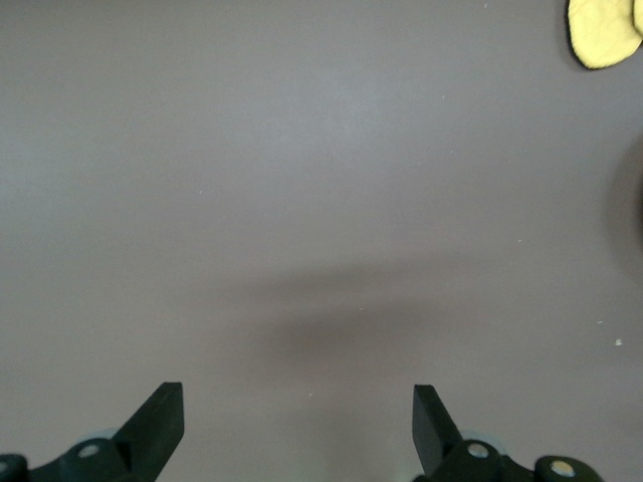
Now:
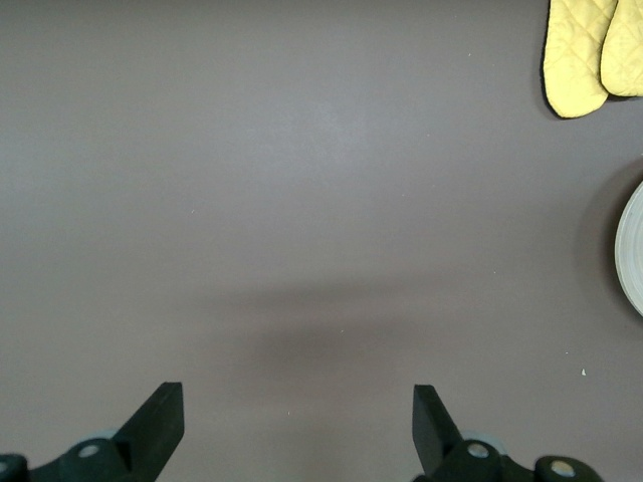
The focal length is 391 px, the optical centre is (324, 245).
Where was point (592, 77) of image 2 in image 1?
[624, 20]
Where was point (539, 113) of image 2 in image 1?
[564, 65]
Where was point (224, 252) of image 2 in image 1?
[234, 234]
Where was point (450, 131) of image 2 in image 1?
[467, 91]
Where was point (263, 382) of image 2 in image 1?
[282, 366]
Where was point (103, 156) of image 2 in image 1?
[102, 140]
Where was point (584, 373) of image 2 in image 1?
[619, 342]
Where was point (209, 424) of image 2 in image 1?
[229, 411]
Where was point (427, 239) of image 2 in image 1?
[447, 209]
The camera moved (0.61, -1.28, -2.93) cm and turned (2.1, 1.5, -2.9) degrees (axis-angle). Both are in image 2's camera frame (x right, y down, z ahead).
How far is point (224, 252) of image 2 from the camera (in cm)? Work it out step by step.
In image 1: (234, 234)
Lens distortion: small
Corrected for the turn = (234, 234) rotated by (-2.1, -1.5, 2.9) degrees = (224, 243)
Parallax in y = 243 − 252 = -9 px, too small to triangulate
Estimated depth ≈ 59.6 cm
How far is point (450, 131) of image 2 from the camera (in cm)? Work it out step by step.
In image 1: (467, 91)
Lens distortion: small
Corrected for the turn = (467, 91) rotated by (-2.1, -1.5, 2.9) degrees = (461, 116)
Parallax in y = 116 − 131 = -15 px
Pixels from centre = 116 − 245 = -129 px
Depth = (focal length × move down − pixels from centre × move ahead) ÷ parallax = (391 × (-1.28) − (-129) × (-2.93)) ÷ (-15) = (-500.48 − 377.97) ÷ (-15) = -878.45 ÷ (-15) = 58.6 cm
